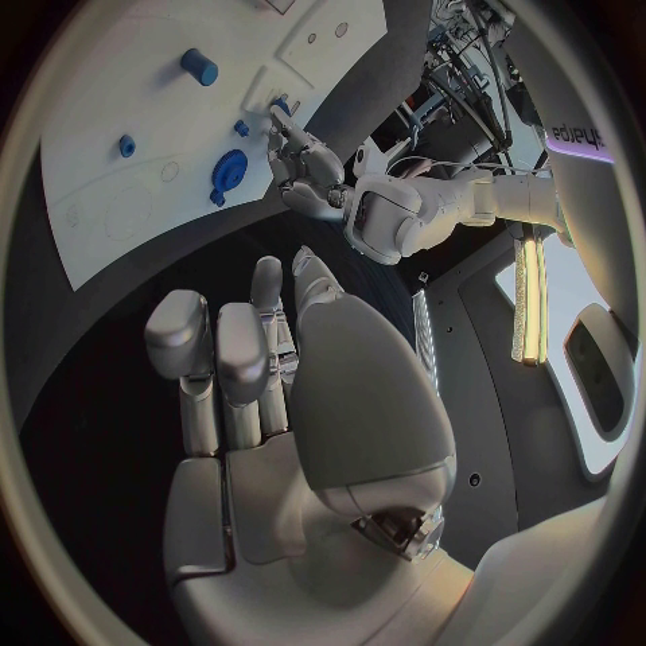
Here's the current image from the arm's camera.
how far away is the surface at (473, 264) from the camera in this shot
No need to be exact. 6 ft
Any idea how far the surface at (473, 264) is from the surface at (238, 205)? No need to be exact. 10 ft
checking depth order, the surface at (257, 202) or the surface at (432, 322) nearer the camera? The surface at (257, 202)
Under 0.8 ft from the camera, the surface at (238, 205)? No
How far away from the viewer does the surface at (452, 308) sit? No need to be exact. 6 ft
